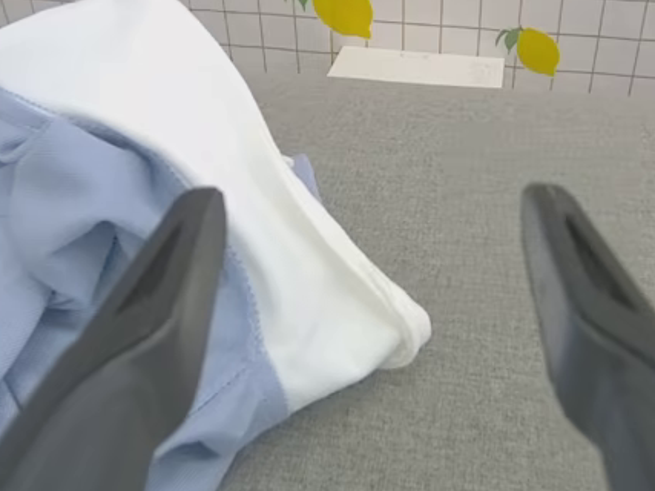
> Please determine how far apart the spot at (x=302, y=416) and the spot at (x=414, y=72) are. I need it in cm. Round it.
~73cm.
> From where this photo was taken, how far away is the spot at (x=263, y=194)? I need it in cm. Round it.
~24cm.
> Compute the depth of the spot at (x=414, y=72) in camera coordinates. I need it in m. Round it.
~0.93m.
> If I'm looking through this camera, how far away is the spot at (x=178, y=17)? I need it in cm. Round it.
~27cm.
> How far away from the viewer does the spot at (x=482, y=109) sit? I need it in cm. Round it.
~43cm.
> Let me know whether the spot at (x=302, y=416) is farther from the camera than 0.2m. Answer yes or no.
Yes.
